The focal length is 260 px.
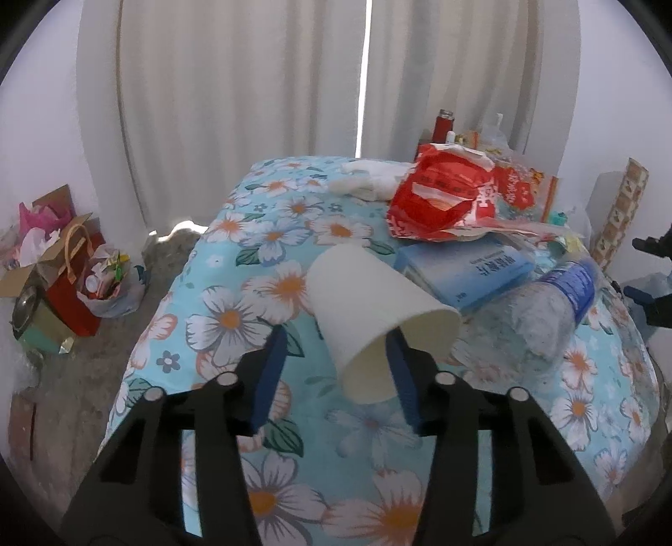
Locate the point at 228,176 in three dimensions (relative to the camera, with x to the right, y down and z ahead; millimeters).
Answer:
(-505, -421, 1066)

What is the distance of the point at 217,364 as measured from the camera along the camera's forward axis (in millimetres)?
149

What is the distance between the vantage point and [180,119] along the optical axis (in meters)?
0.829

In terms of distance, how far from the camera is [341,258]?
0.525 feet

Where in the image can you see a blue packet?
(462,269)

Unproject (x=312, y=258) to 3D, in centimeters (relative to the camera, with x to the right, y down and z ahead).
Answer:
(-2.3, -0.8, 23.5)

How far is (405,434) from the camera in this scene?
0.123 m

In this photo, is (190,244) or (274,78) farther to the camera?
(190,244)

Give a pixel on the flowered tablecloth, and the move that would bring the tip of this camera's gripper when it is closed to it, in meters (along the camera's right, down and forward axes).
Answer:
(261, 235), offset (-0.079, -0.068, 0.128)

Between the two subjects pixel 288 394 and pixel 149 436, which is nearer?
pixel 149 436

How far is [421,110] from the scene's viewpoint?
947 mm

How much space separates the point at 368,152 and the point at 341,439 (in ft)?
3.697

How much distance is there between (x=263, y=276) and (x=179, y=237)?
3.946 feet

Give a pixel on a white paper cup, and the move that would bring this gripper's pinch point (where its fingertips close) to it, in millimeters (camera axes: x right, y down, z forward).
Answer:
(378,303), offset (19, -19, -14)

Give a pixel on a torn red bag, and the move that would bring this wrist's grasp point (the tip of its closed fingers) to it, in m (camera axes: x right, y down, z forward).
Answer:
[441, 198], offset (0.120, -0.115, 0.144)

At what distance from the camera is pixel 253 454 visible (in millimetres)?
109

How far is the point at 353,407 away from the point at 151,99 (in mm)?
1282

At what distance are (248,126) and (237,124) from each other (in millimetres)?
50

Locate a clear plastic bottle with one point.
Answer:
[550,311]

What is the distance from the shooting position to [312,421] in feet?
0.420

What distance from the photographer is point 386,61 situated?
802 mm

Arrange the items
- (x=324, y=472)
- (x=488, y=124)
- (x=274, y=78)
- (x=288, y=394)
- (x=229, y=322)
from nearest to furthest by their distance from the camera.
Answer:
(x=324, y=472), (x=288, y=394), (x=229, y=322), (x=274, y=78), (x=488, y=124)
